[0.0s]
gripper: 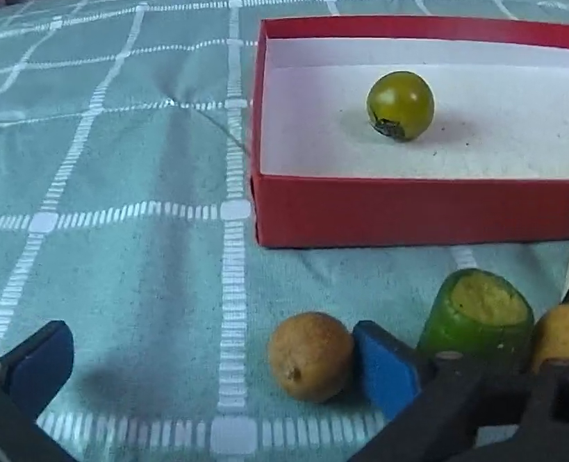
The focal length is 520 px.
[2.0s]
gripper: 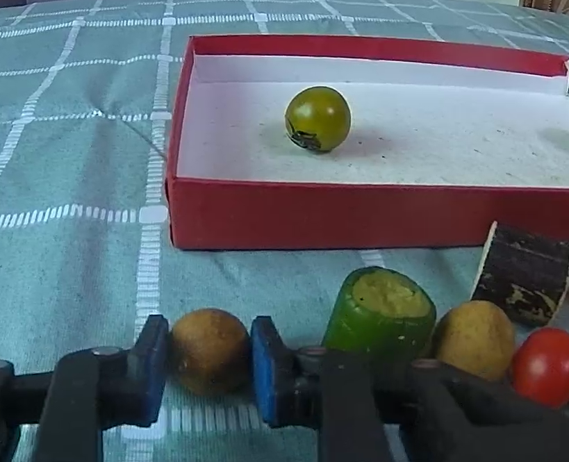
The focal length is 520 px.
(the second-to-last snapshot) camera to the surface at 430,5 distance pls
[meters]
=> 0.464
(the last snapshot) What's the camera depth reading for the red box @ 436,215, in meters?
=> 0.207
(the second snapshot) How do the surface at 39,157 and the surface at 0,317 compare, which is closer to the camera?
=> surface at 0,317
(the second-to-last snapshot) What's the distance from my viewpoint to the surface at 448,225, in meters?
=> 0.195
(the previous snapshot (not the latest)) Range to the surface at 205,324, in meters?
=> 0.178
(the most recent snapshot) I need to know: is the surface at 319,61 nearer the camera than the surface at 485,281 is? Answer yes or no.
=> No
